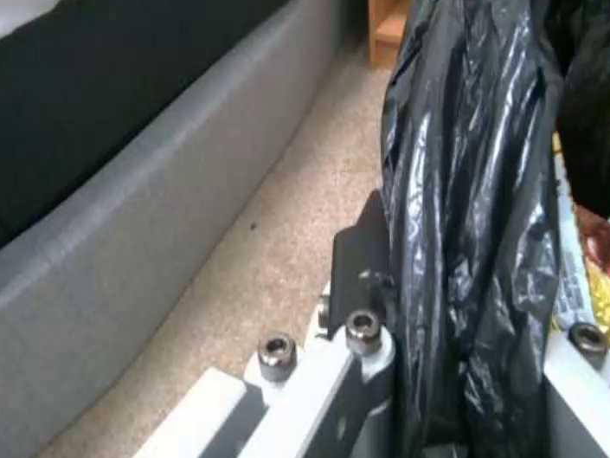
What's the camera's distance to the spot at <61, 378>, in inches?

18.4 inches

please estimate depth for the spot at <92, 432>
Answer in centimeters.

49.5 centimeters

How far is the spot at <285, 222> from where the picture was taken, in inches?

26.5 inches

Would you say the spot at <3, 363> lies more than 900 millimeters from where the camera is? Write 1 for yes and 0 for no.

0

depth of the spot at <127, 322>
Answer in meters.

0.521 meters

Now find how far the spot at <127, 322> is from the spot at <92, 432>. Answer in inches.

3.8 inches

